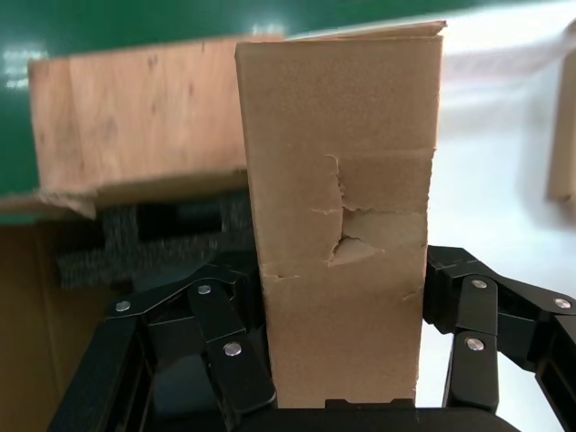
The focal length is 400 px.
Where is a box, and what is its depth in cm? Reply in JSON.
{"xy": [339, 94], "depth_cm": 10.9}
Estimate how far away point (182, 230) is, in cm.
52.6
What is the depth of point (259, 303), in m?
0.140
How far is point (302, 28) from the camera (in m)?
0.528
